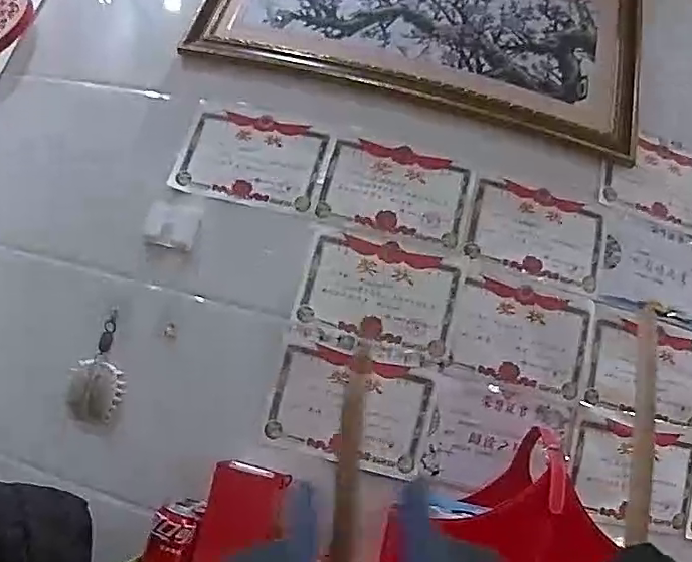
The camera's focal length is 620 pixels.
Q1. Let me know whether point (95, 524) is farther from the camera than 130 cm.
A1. No.

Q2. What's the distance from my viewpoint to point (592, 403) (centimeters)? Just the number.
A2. 103.6

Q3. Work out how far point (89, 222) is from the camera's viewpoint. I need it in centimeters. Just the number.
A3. 111.7

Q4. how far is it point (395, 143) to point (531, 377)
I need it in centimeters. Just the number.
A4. 50.3

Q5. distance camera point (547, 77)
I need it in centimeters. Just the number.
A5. 120.5

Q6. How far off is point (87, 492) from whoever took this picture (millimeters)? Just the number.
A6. 983

